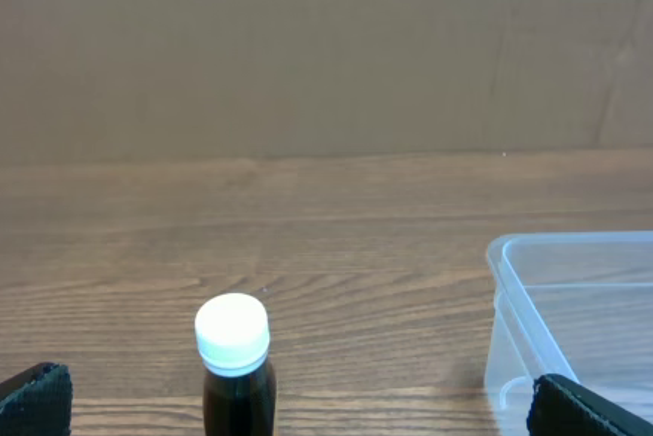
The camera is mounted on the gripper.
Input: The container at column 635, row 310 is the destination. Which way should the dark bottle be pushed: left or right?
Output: Right
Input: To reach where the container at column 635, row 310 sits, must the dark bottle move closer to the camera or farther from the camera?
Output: Farther
